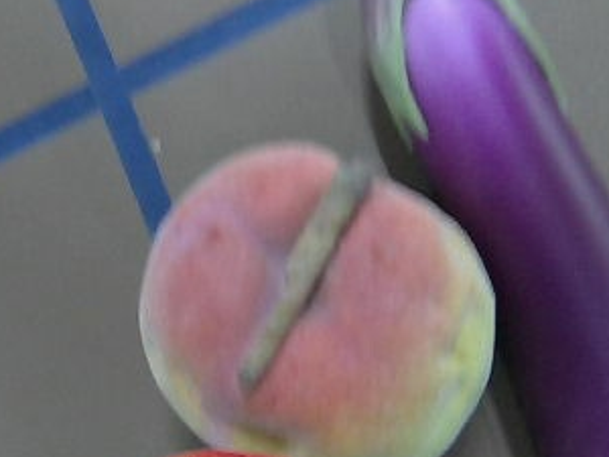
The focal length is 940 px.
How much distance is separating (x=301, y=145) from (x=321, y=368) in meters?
0.085

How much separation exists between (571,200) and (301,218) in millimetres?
64

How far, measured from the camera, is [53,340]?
262 mm

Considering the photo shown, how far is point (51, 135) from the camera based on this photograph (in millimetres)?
264

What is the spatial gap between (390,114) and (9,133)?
0.359ft

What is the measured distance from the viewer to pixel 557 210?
216mm

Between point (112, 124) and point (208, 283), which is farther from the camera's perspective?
point (112, 124)

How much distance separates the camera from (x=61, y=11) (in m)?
0.265

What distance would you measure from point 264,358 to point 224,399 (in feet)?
0.047

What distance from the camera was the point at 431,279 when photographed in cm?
18.7

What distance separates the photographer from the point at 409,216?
18.7 centimetres

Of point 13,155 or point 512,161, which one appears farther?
point 13,155

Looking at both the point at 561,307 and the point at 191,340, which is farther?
the point at 561,307

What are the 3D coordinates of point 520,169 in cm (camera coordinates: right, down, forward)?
(4.7, -1.3, 21.7)

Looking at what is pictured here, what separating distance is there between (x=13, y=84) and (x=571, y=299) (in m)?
0.162

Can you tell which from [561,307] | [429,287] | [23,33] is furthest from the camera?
[23,33]

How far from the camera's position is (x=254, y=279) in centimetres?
18.8

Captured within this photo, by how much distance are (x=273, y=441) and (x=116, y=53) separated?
0.409 ft

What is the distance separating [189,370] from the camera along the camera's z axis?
0.195 meters

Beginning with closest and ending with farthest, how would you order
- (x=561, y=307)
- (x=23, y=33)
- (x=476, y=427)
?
1. (x=561, y=307)
2. (x=476, y=427)
3. (x=23, y=33)

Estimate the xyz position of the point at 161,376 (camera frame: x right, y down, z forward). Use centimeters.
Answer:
(-3.1, 3.2, 20.4)

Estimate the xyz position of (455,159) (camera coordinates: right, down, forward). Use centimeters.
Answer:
(3.4, -1.6, 22.3)

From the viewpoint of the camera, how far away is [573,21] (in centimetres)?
24.8
